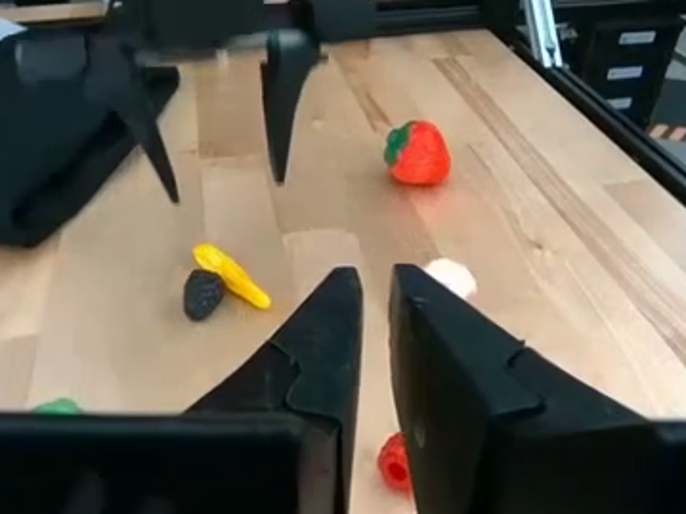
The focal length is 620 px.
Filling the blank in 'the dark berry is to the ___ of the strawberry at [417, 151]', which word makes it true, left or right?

left

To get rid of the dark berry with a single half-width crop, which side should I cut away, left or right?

left

